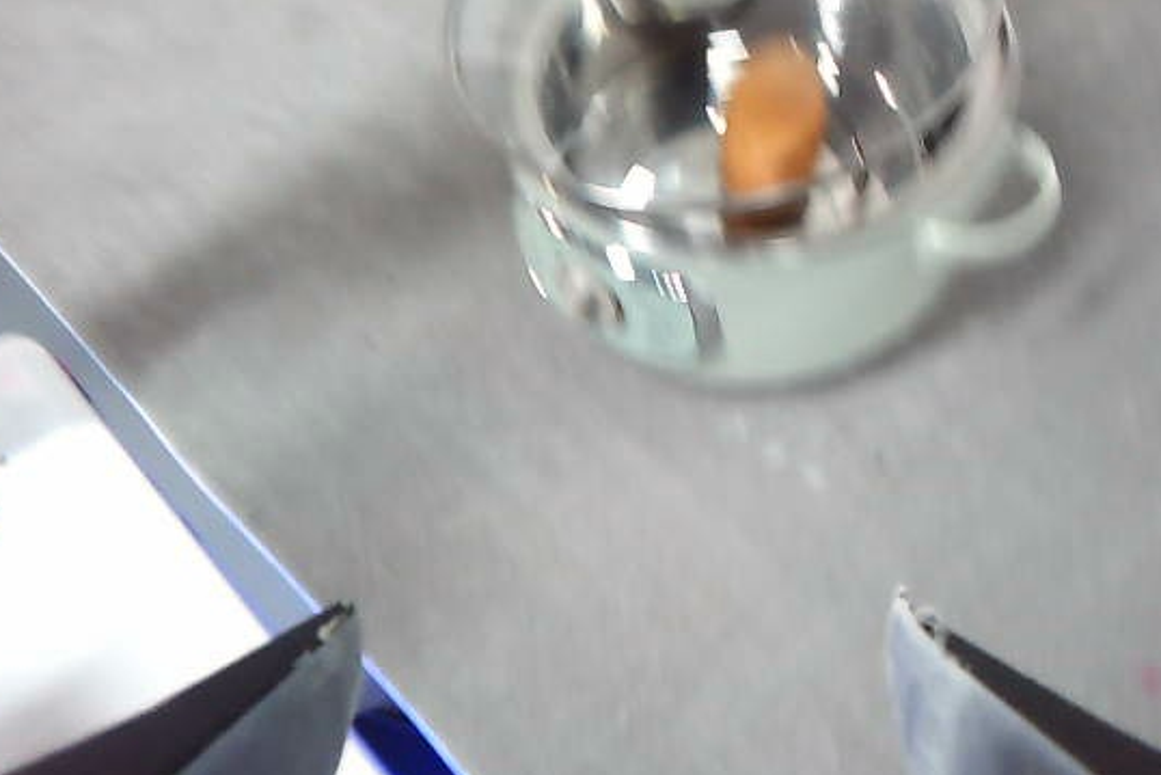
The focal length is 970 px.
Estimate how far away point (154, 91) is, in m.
0.648
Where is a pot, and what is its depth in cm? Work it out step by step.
Pixel: (795, 292)
Edge pixels: (508, 157), (1052, 157)
Apparent size = 1052 - 508 = 544 px
Physical size ~ 24.4 cm
Distance from the camera = focal length * physical size / apparent size = 970 * 24.4 / 544 = 43.5 cm
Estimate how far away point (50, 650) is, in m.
0.494
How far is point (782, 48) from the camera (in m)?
0.511
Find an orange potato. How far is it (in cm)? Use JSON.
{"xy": [773, 121], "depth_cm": 47.2}
